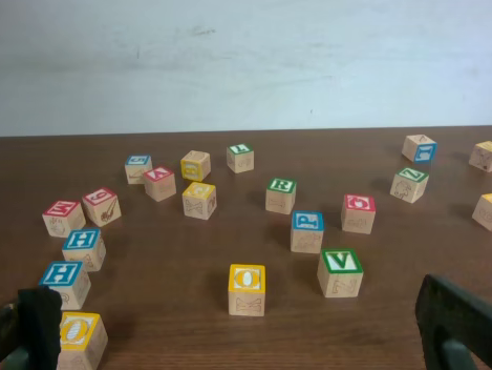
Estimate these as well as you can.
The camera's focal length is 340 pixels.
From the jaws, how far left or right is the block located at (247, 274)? Just about 1.7 centimeters to the right.
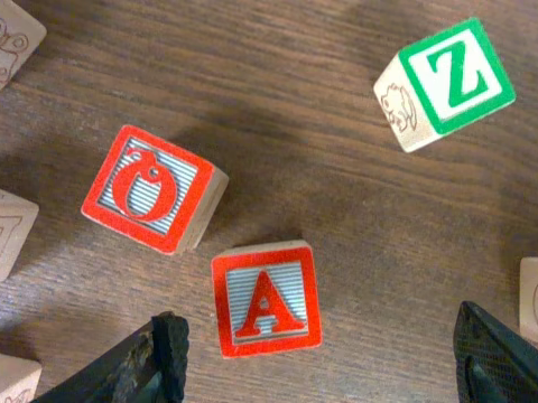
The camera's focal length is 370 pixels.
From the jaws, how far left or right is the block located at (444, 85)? Just about 4.5 centimeters to the right.
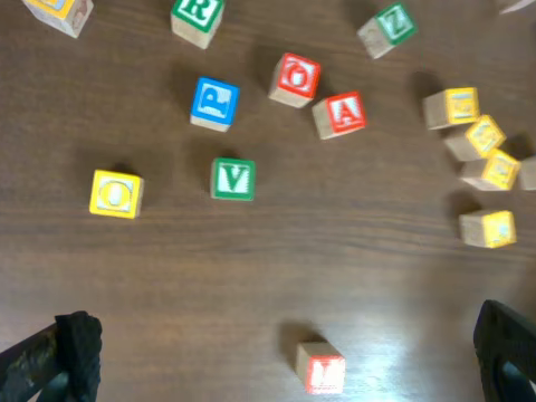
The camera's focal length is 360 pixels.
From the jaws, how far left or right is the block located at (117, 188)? Just about 11.2 centimeters to the left.
